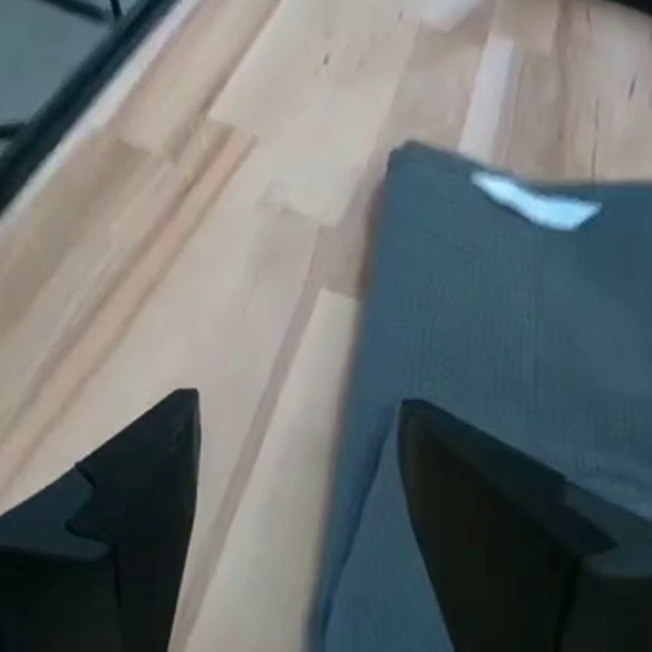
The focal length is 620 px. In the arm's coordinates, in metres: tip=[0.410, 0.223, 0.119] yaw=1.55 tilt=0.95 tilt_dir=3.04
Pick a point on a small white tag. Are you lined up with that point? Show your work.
Small white tag: at (531, 198)
Going straight down, the gripper lands at: (232, 566)
Offset right in the picture ≈ 0.139 m
Offset up in the picture ≈ 0.165 m
Picture right, in the arm's axes = (cos(yaw), sin(yaw)) = (cos(1.55), sin(1.55)) = (0.021, 1.000)
Picture up, in the arm's axes = (-sin(yaw), cos(yaw)) = (-1.000, 0.021)
Move = offset right * picture right + offset up * picture up = 0.139 * (0.021, 1.000) + 0.165 * (-1.000, 0.021) = (-0.162, 0.142) m
Target = tip + move = (0.410, 0.223) + (-0.162, 0.142) = (0.248, 0.365) m
Length of the move = sqrt((-0.162)^2 + 0.142^2) = 0.215 m
Lined up (within 0.02 m)? 0.215 >= 0.02, so no
